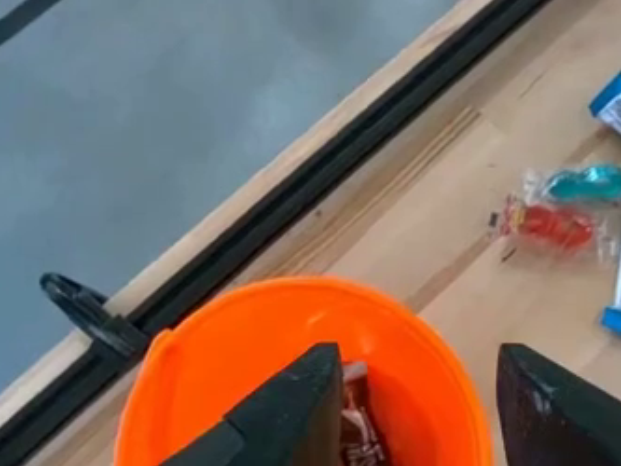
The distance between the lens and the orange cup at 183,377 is 26.9 cm.
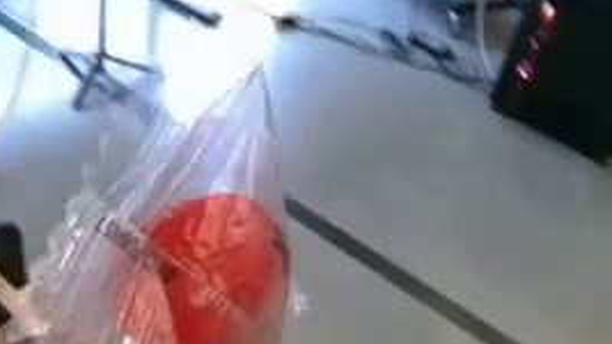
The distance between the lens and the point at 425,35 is 344.4 cm.
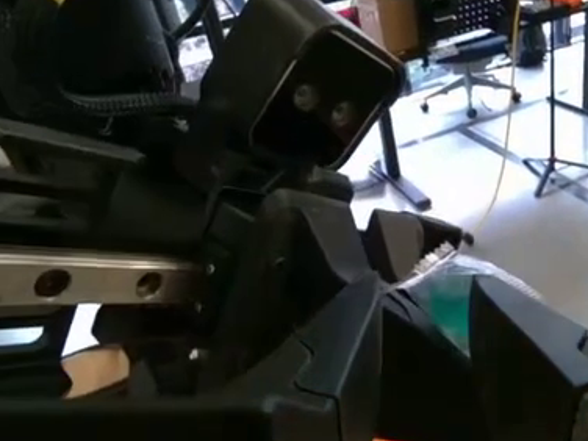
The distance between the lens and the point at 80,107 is 17.3 cm.
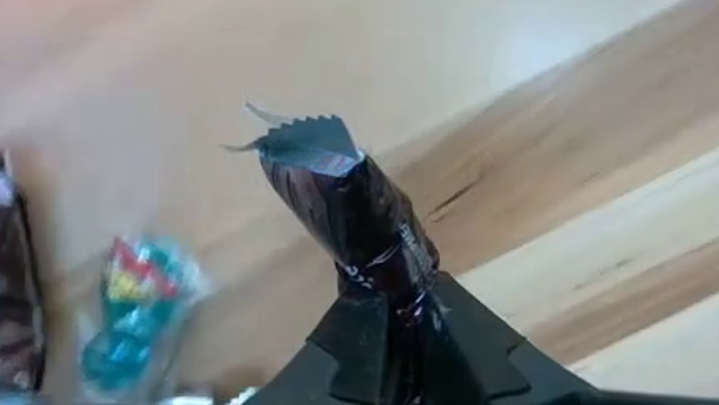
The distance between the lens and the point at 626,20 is 15.1 cm.
